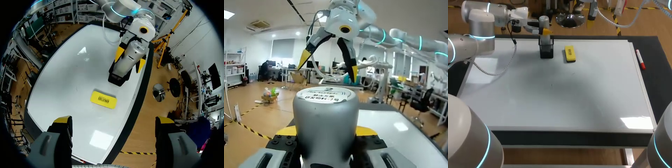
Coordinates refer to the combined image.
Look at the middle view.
Of the two, the probe at (325, 123) and pixel (266, 19), the one nearest the camera is the probe at (325, 123).
Between pixel (373, 99) and pixel (269, 43), the nearer to the camera turns out to be pixel (373, 99).
Of pixel (274, 26) and pixel (378, 105), the one nearer the lens is pixel (378, 105).
From the viewpoint of this photo, pixel (307, 15) is 2.5 m away.
